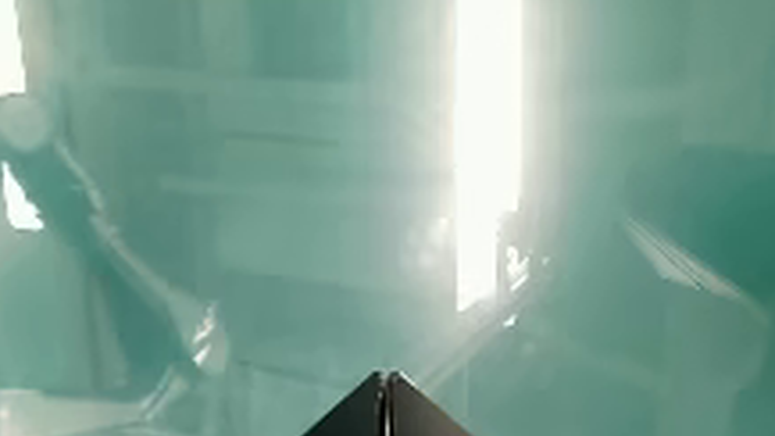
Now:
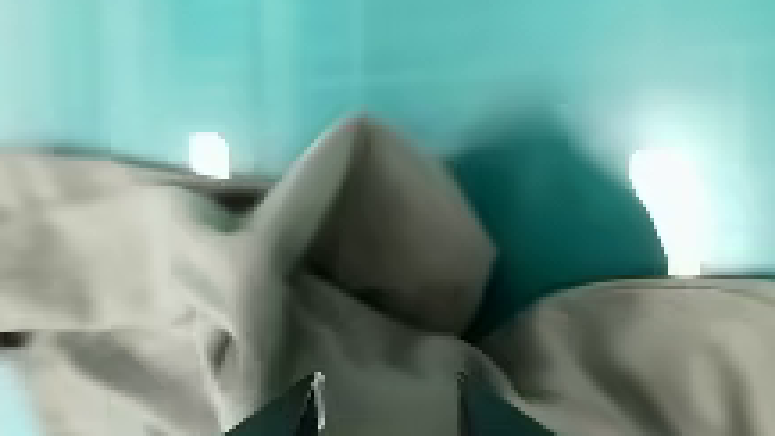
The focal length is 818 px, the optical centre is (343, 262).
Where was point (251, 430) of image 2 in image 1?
on the gripper
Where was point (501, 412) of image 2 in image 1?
on the gripper
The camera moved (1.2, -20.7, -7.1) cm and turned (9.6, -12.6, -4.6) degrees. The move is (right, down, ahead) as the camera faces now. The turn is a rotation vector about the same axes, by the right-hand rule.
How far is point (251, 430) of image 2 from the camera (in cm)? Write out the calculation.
Match in image 1: it moves with the camera, so can't triangulate
Depth ≈ 16.2 cm
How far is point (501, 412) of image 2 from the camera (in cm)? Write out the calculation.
Match in image 1: it moves with the camera, so can't triangulate
Depth ≈ 16.8 cm
